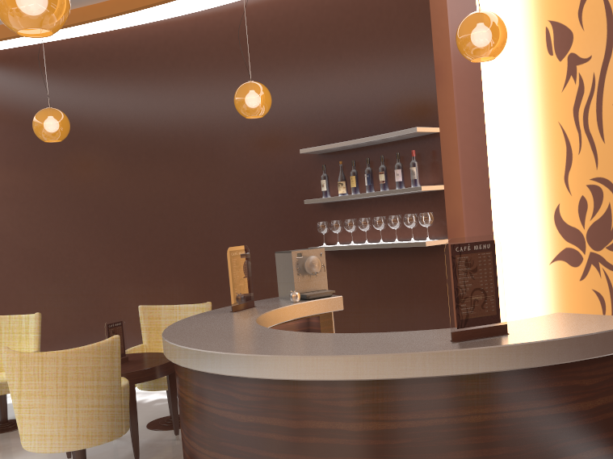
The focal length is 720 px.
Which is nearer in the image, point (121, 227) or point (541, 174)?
point (541, 174)

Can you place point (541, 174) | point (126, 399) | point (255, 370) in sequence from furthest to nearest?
1. point (541, 174)
2. point (126, 399)
3. point (255, 370)

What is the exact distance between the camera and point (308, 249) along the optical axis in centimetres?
502

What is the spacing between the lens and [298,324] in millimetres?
4983

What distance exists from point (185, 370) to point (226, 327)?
42cm

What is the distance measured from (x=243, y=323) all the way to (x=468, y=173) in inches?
137

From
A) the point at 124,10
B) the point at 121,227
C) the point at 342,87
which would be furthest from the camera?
the point at 121,227

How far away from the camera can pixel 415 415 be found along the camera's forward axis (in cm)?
274

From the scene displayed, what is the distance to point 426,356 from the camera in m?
2.68

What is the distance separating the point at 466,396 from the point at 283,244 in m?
4.21

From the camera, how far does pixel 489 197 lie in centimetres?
679

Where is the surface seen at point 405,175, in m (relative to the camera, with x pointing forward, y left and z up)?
(5.85, -0.81, 0.44)

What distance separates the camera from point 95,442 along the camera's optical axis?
4485 millimetres

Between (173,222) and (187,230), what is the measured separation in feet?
0.63

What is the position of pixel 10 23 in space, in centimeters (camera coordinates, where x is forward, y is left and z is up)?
(297, 119, 83)

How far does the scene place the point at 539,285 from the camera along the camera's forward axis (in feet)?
18.9

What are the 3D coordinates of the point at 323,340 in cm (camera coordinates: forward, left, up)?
(317, -8, -49)

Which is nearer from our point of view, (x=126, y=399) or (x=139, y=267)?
(x=126, y=399)

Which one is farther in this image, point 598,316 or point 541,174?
point 541,174

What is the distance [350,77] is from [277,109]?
2.88 feet

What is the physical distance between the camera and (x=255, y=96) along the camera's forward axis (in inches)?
221

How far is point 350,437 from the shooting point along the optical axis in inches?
111

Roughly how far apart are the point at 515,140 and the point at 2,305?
5.83 m
